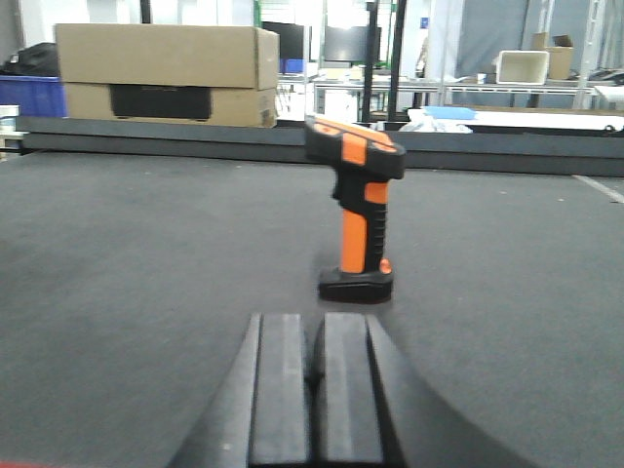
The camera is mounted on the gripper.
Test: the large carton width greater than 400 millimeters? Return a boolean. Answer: False
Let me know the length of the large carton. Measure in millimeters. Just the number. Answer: 520
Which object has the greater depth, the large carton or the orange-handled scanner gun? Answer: large carton
